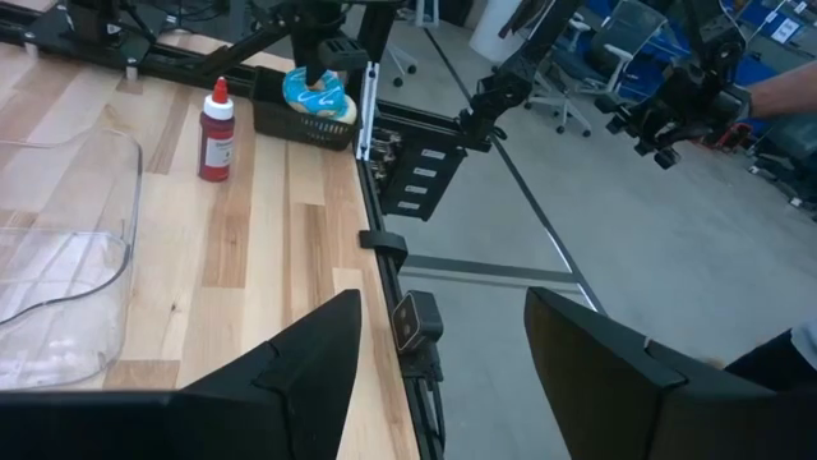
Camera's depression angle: 38°
